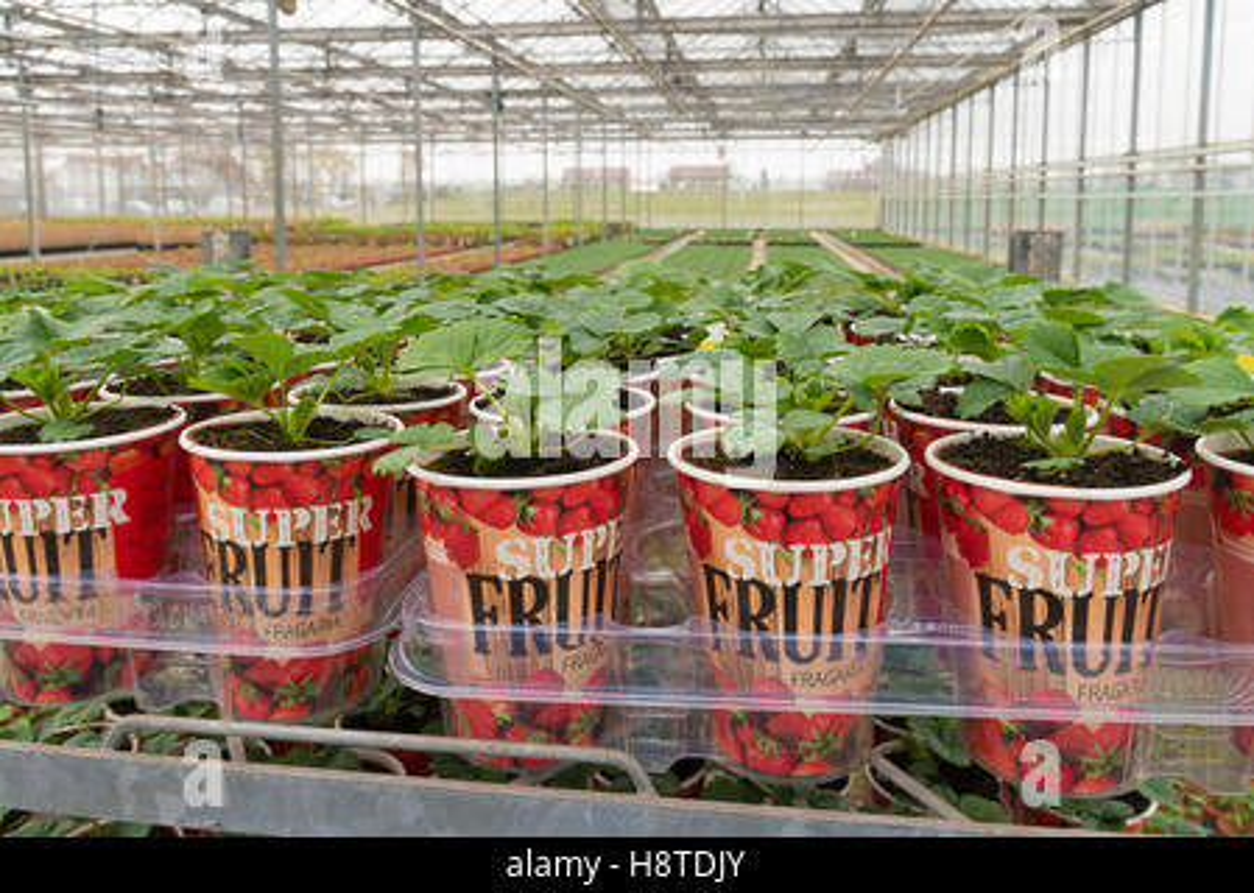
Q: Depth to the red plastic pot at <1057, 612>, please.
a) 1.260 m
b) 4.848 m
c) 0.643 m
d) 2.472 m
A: c) 0.643 m
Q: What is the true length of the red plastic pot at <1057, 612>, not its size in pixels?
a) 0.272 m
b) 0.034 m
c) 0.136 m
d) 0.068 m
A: c) 0.136 m
